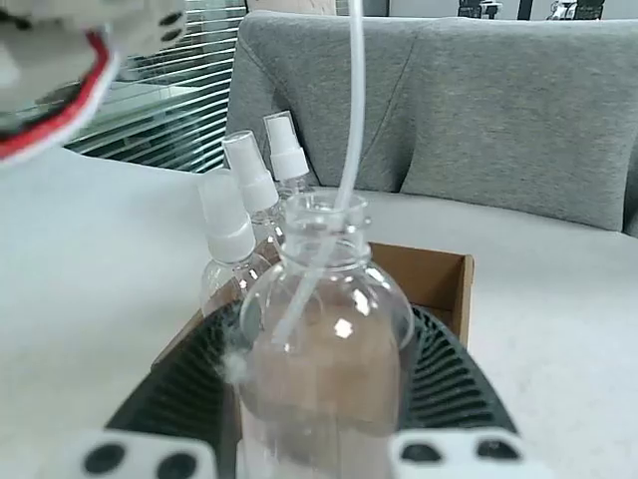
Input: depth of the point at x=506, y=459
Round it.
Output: 7 centimeters
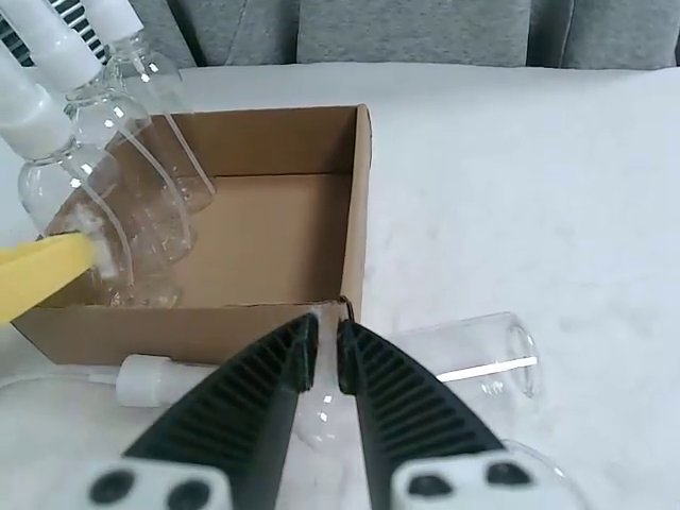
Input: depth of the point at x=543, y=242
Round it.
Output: 29 centimeters
